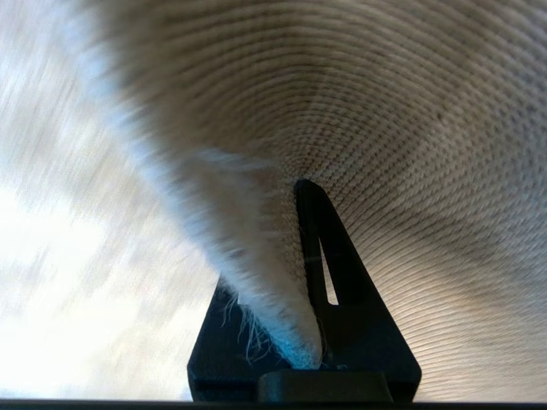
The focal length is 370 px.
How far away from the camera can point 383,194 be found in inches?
5.89

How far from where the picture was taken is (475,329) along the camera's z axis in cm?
19.4

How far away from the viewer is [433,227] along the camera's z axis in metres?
0.165

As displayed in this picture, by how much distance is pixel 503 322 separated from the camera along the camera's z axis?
189 millimetres

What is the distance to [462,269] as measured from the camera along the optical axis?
175 millimetres

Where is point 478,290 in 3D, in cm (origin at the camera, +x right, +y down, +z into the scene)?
(10.0, 4.2, 18.1)

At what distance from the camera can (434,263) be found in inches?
6.89

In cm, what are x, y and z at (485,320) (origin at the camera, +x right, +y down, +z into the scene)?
(10.9, 5.9, 19.0)

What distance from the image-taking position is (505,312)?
18.6 cm

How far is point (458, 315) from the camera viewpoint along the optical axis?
190 millimetres

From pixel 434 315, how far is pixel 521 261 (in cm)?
4.8

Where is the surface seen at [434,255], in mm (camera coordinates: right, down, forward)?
(75, 23, 172)

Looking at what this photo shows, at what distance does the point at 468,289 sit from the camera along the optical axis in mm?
181

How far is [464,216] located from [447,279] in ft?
0.121

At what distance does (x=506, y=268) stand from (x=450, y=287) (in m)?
0.026

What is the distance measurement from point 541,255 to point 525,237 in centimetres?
1.3
